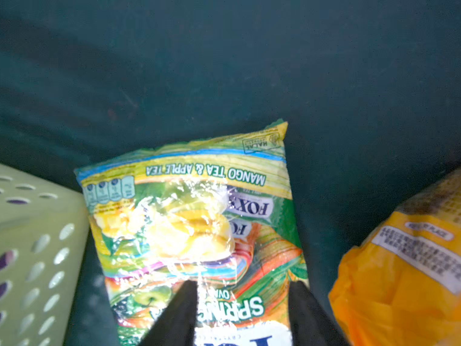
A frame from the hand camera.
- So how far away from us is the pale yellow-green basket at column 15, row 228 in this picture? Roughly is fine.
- 9 centimetres
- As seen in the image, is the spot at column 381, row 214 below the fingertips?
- no
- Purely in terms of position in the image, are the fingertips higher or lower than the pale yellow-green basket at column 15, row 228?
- lower
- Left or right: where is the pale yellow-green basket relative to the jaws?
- left
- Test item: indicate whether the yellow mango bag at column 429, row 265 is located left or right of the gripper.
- right
